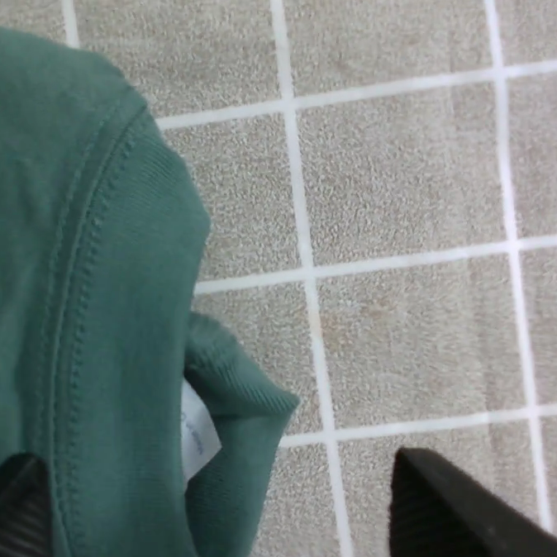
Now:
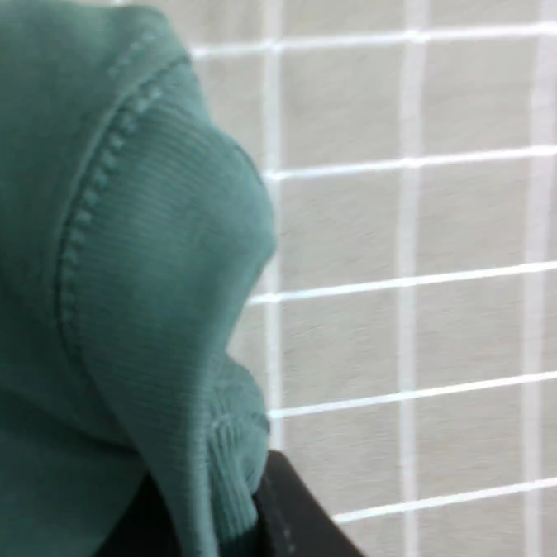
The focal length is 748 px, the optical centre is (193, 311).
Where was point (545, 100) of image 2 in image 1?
out of view
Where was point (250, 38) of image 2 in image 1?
out of view
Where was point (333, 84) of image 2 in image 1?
out of view
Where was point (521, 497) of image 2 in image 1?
out of view
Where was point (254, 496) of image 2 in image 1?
on the gripper
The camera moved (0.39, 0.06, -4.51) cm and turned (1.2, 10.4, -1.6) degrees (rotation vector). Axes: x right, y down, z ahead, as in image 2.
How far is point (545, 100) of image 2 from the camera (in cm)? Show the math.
In image 1: out of view, so can't triangulate
Depth by eye ≈ 25.6 cm
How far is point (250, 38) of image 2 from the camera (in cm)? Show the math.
In image 1: out of view, so can't triangulate
Depth by eye ≈ 23.2 cm
